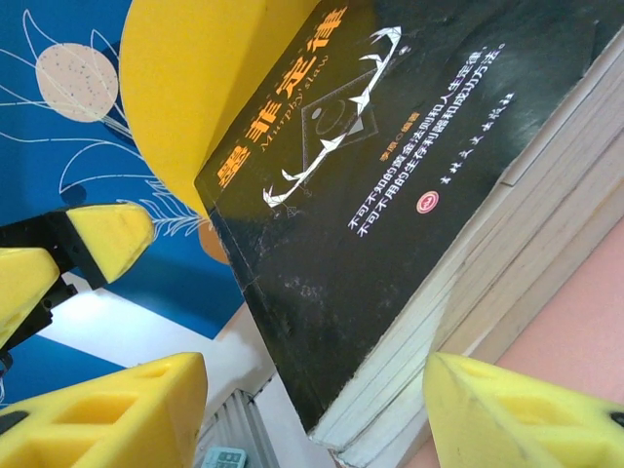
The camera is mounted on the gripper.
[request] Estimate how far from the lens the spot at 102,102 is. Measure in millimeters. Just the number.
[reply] 550
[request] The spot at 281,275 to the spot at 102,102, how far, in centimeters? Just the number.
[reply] 53.6
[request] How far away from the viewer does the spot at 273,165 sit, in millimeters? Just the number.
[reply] 189
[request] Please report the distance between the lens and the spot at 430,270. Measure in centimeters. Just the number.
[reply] 10.1
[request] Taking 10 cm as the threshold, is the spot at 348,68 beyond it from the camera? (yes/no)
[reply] Yes
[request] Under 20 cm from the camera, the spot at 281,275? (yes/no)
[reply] Yes
